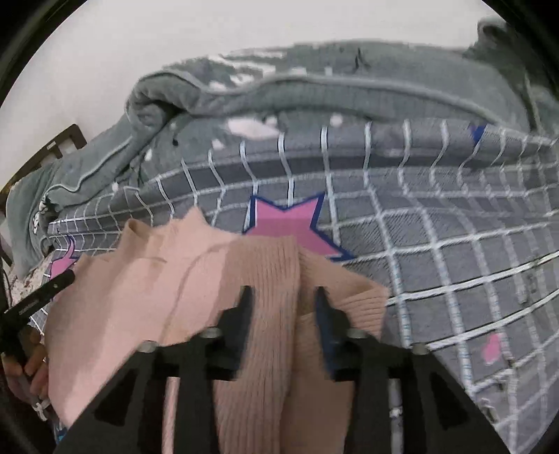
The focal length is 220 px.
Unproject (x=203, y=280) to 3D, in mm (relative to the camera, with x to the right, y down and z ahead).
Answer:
(-68, 36, 172)

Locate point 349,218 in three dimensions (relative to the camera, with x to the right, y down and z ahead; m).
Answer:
(0.061, -0.018, 0.192)

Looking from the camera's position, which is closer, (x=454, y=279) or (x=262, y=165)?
(x=454, y=279)

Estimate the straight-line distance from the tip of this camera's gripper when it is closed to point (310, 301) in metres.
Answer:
0.028

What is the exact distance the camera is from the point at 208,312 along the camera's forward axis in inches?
5.83

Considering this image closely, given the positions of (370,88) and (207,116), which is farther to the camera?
(207,116)

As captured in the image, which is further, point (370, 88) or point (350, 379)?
point (370, 88)

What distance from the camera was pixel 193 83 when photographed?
22.5cm

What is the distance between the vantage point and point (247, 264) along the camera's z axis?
17.1 cm

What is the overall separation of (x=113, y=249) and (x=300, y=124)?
31.9 centimetres

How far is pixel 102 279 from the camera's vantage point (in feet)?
0.666

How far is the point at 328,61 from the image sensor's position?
21.7 cm

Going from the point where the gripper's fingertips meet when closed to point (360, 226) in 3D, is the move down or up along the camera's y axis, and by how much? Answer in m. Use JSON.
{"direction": "up", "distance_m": 0.046}

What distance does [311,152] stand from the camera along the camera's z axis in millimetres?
203

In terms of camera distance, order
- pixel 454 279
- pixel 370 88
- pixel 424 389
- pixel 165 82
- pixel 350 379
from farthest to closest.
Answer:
pixel 165 82, pixel 370 88, pixel 454 279, pixel 350 379, pixel 424 389

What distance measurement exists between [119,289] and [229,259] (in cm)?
14.9

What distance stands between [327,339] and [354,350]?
1.3cm

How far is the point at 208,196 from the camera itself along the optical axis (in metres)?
0.259

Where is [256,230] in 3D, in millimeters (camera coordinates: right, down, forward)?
(-25, -7, 204)

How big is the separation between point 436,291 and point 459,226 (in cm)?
7.3

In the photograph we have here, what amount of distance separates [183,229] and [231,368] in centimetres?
19.4

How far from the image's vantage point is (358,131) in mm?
184

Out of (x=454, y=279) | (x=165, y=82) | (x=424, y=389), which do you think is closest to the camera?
(x=424, y=389)

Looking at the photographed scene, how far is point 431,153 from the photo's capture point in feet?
0.556

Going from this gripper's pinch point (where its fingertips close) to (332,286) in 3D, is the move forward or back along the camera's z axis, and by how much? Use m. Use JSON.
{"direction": "forward", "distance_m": 0.023}

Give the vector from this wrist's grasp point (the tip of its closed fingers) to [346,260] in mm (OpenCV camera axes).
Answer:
(49, -19, 37)

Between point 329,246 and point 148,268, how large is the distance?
0.622 feet
